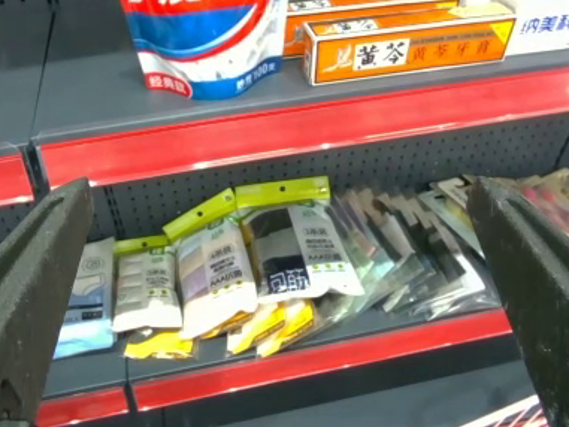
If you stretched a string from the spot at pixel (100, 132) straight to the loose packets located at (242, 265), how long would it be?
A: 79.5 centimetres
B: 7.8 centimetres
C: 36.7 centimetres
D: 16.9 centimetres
C: 36.7 centimetres
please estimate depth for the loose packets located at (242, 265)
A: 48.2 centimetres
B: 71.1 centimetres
B: 71.1 centimetres
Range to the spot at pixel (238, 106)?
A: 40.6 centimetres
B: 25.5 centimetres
A: 40.6 centimetres
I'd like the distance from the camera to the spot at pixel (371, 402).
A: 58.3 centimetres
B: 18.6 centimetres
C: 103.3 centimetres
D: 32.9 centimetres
C: 103.3 centimetres
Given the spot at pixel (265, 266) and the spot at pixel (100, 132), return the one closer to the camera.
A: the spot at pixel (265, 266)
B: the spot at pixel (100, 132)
B: the spot at pixel (100, 132)
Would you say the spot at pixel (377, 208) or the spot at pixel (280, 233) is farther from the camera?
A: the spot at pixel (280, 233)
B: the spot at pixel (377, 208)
B: the spot at pixel (377, 208)
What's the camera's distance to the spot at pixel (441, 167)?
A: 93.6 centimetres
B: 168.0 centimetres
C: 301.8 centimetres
A: 93.6 centimetres
